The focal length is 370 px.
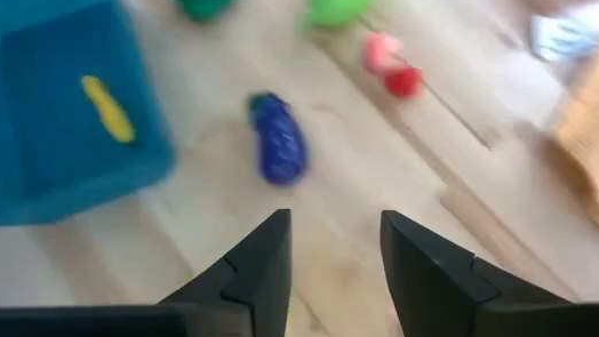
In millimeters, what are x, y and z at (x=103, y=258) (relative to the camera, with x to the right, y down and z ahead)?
(-137, 63, 263)

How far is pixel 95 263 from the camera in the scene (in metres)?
0.262

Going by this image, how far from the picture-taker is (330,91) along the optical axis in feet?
0.957

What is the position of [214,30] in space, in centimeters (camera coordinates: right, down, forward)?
(-7.0, -11.4, 30.7)

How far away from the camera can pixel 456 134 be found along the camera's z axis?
28.3 cm

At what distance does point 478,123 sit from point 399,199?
0.088m

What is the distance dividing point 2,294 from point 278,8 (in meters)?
0.291

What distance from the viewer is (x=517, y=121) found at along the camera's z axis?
0.938 feet

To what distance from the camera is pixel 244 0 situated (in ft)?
1.028

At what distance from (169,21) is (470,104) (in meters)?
0.254

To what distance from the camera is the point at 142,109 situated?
28.9 centimetres

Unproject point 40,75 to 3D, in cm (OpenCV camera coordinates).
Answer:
(-20.4, -7.3, 29.6)

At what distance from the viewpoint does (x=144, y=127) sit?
28.5cm

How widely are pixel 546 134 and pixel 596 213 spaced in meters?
0.067

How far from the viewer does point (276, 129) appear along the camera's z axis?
0.257m

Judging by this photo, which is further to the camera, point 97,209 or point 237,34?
point 237,34

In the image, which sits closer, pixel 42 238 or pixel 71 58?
pixel 42 238

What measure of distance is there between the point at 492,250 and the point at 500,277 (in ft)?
0.750

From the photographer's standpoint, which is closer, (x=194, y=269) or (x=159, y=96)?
(x=194, y=269)

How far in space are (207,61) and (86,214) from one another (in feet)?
0.478

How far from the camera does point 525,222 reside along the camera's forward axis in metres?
0.270
